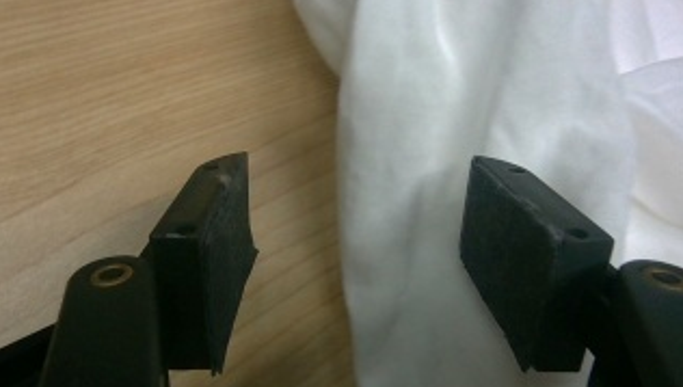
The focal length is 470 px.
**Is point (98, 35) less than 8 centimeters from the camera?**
no

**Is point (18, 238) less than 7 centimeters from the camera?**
no

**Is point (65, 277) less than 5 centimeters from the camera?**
no

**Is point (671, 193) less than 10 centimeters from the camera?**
no

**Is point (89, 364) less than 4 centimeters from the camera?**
no

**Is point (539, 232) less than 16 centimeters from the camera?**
yes

